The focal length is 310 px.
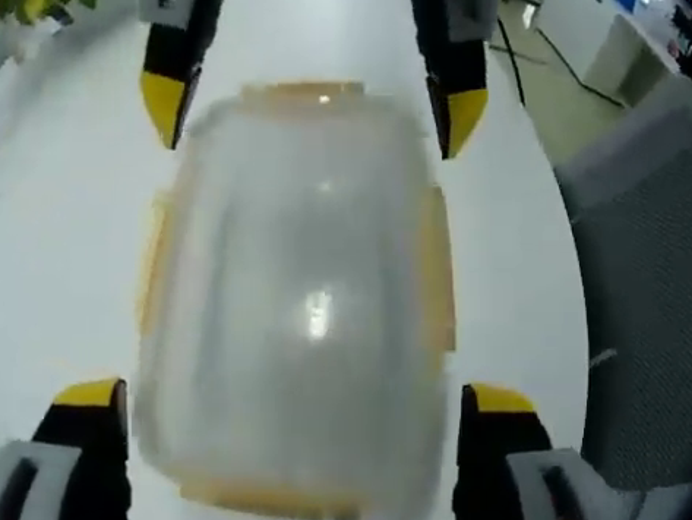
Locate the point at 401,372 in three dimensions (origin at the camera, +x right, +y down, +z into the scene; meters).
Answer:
(0.033, 0.063, 0.164)

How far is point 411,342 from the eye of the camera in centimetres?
17.0

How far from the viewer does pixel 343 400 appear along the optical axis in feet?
0.516

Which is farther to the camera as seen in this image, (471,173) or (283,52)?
(283,52)

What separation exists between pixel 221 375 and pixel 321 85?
230 mm

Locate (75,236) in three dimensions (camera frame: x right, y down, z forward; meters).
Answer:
(-0.213, -0.016, 0.176)

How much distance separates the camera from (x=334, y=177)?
20.0cm

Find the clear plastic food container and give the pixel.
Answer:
(297, 305)

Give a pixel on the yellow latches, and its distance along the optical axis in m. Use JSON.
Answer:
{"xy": [438, 268], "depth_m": 0.184}

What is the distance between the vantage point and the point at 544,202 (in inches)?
8.11

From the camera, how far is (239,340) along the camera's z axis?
164mm

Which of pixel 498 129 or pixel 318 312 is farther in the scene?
pixel 498 129

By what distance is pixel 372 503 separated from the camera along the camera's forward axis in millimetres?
138

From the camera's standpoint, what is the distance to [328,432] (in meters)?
0.151

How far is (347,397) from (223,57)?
313mm

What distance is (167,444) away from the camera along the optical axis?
13.9cm

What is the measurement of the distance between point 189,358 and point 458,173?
215mm

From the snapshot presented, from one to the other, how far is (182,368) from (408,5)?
0.455 metres

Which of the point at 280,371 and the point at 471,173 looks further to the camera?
the point at 471,173
